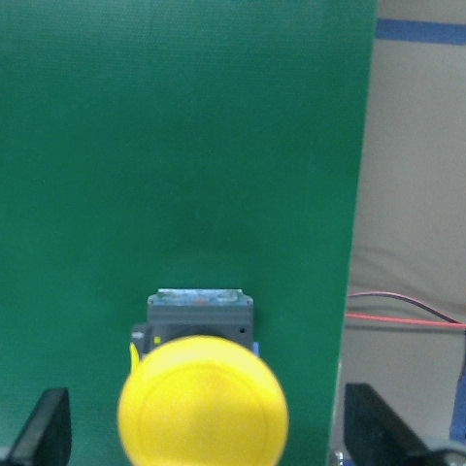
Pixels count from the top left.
Input: Is the yellow button at (x=202, y=403) positioned less than 5.2 cm from the arm's fingertips? Answer yes or no.
Output: Yes.
